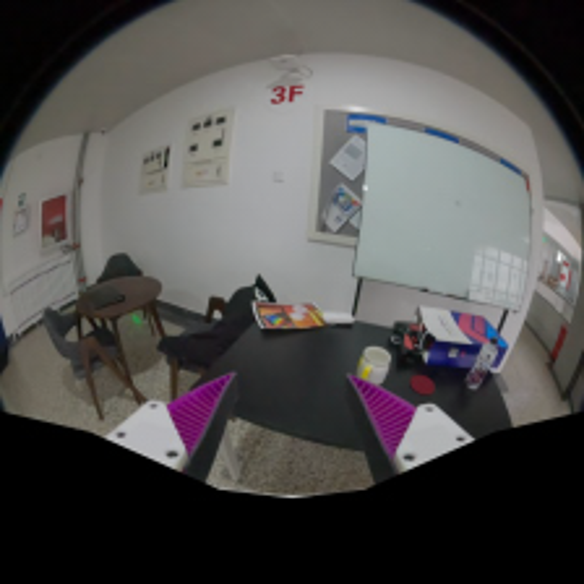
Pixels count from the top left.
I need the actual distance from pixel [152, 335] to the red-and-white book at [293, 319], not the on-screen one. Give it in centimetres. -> approx. 190.5 cm
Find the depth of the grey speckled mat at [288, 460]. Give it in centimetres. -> approx. 102.4 cm
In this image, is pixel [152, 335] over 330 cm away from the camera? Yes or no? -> no
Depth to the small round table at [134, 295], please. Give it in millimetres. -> approx. 1211 mm
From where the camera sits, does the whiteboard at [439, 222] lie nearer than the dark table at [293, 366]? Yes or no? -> no
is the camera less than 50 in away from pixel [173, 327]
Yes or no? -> no
